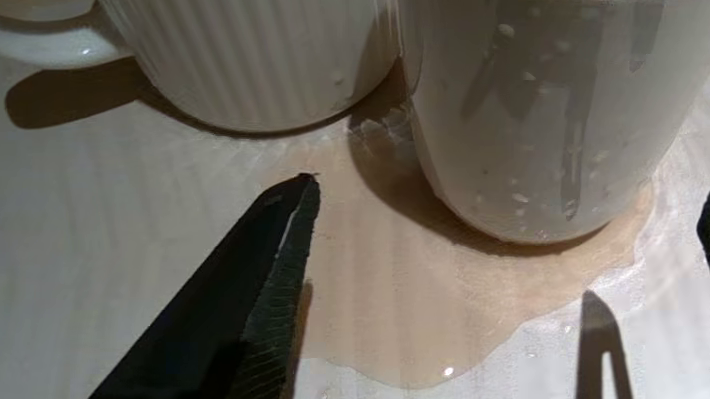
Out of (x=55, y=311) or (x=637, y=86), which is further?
(x=55, y=311)

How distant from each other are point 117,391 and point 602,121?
0.343 ft

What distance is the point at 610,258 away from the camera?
0.194 metres

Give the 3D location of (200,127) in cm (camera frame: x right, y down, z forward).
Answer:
(-5.3, -2.5, 24.1)

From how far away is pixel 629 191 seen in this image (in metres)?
0.169

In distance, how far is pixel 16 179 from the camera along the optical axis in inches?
9.30

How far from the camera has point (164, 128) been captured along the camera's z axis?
0.793 feet

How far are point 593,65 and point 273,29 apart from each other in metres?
0.108

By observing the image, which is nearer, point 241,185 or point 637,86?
point 637,86

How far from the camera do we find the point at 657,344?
178mm

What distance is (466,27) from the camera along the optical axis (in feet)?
0.428

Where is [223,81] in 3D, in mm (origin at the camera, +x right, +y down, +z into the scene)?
(-40, -37, 216)

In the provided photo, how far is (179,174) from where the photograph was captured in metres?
0.230

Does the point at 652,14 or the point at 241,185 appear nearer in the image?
the point at 652,14

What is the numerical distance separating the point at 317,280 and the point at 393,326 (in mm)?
28

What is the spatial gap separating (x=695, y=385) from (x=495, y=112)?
3.94 inches

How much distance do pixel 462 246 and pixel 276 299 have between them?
0.115 metres

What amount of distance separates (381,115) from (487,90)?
0.317 feet

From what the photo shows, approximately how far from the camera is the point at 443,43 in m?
0.139

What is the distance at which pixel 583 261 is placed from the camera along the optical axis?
195 millimetres

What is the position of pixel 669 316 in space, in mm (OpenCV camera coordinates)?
(94, 35, 182)
